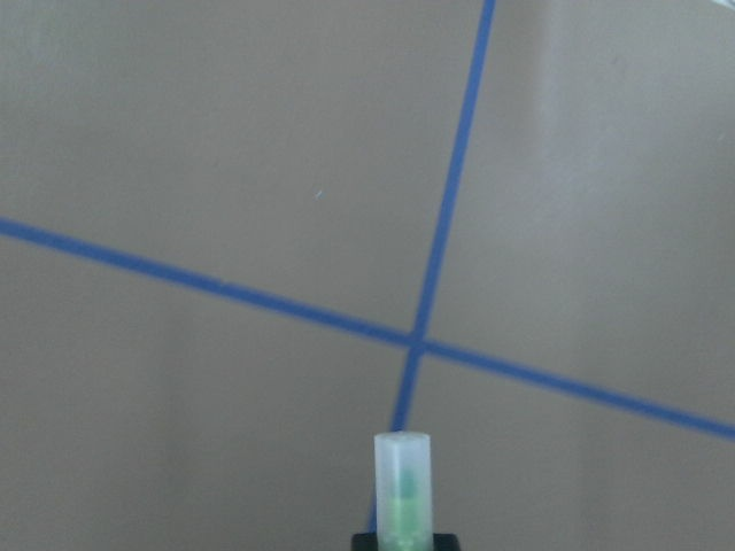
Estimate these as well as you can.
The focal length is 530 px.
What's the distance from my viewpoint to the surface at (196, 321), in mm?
321 mm
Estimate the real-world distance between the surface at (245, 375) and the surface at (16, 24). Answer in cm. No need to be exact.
28 cm
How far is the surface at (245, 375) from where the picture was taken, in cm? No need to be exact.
32 cm
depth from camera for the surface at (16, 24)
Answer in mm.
350 mm
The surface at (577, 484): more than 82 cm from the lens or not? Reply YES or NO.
NO
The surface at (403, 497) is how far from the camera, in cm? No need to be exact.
15 cm
